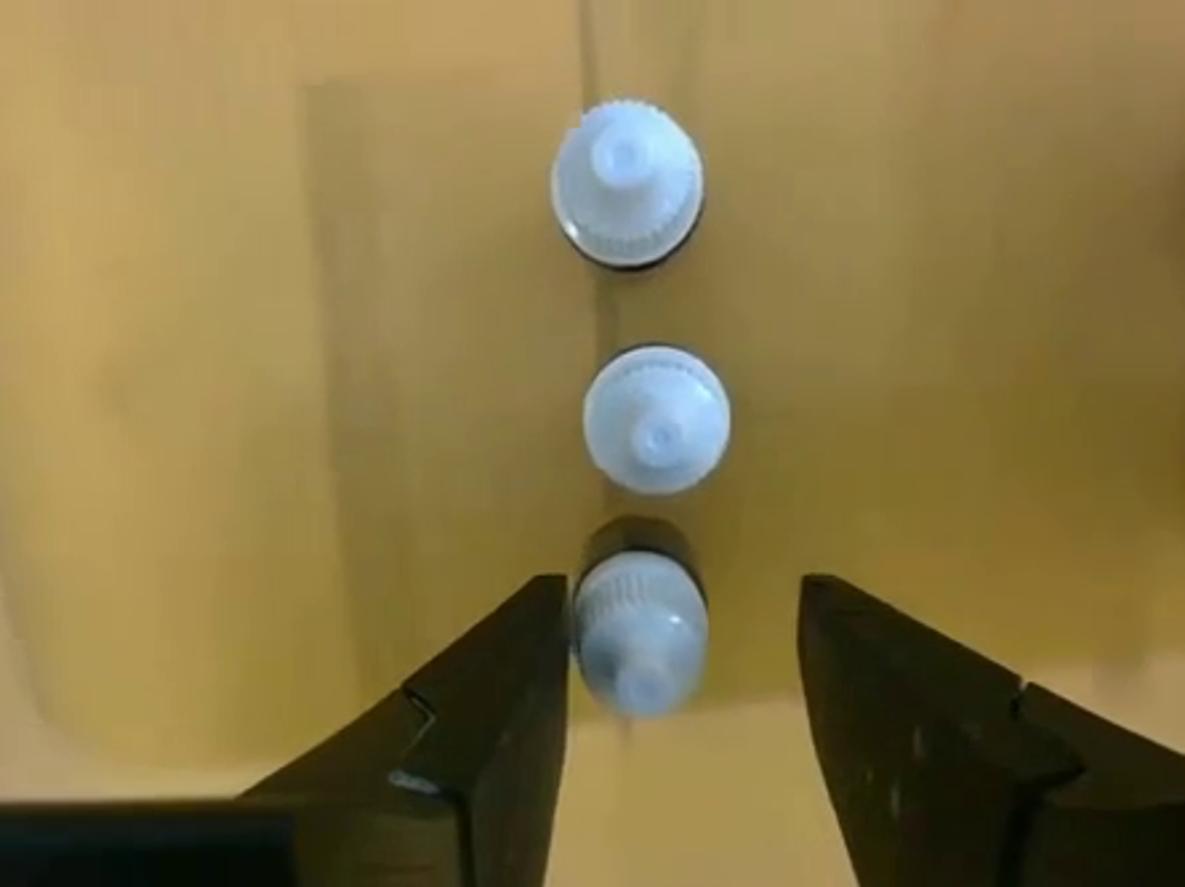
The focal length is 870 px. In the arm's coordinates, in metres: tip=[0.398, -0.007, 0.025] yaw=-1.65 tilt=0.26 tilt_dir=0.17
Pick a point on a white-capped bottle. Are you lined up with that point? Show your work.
White-capped bottle: pixel (637, 613)
Spot straight below the gripper: (699, 622)
Offset right in the image ≈ -0.007 m
Offset up in the image ≈ 0.003 m
Image right, in the arm's axes = (cos(yaw), sin(yaw)) = (cos(-1.65), sin(-1.65)) = (-0.079, -0.997)
Image up, in the arm's axes = (-sin(yaw), cos(yaw)) = (0.997, -0.079)
Move = offset right × image right + offset up × image up = -0.007 × (-0.079, -0.997) + 0.003 × (0.997, -0.079) = (0.004, 0.007) m
Target = tip + move = (0.398, -0.007) + (0.004, 0.007) = (0.402, 0.000) m
Distance to move = √(0.004² + 0.007²) = 0.008 m
Lined up (within 0.02 m)? 0.008 < 0.02, so yes
